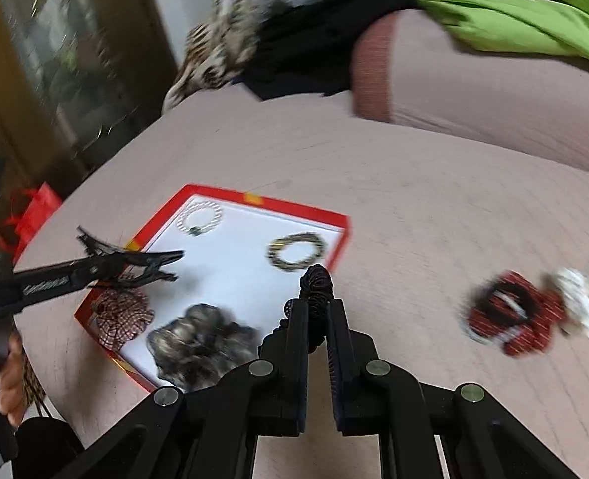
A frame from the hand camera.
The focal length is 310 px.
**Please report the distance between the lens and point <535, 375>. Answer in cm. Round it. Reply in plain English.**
The depth of point <535, 375> is 19 centimeters.

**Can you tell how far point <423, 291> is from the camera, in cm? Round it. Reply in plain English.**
Measured from the camera, point <423, 291> is 28 centimeters away.

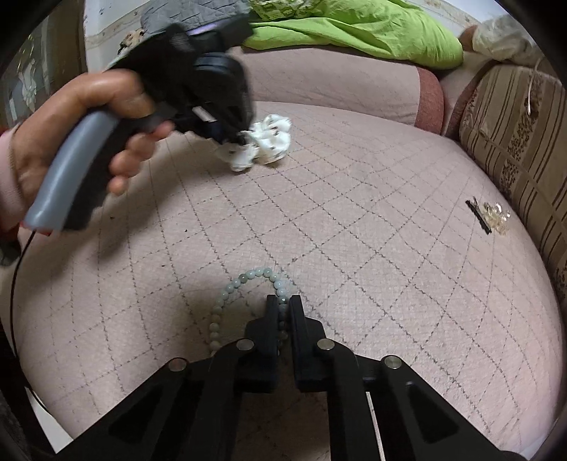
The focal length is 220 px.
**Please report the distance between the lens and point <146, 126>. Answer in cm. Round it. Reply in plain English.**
The depth of point <146, 126> is 10 centimeters.

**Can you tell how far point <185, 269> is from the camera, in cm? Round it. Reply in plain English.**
Measured from the camera, point <185, 269> is 14 centimeters away.

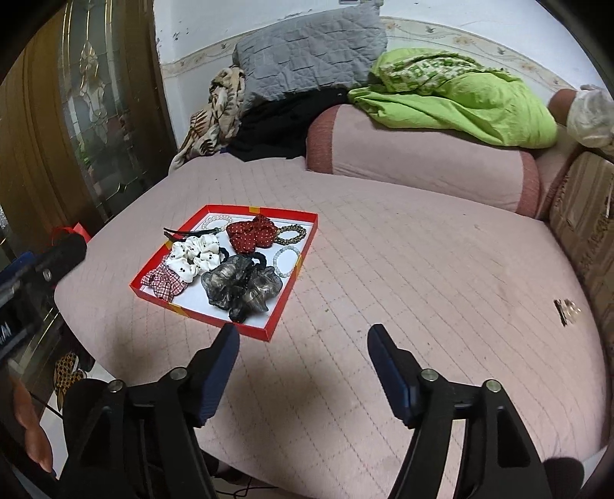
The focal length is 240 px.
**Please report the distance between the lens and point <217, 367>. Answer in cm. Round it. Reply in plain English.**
The depth of point <217, 367> is 8 centimeters.

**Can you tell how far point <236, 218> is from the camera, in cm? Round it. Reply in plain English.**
Measured from the camera, point <236, 218> is 48 centimeters away.

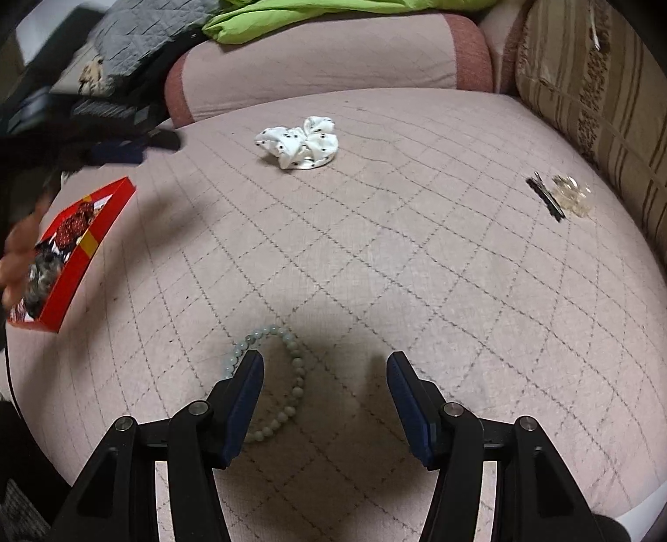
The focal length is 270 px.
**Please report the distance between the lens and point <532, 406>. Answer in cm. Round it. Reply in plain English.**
The depth of point <532, 406> is 10 centimeters.

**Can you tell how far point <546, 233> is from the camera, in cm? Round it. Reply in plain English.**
Measured from the camera, point <546, 233> is 17 centimeters away.

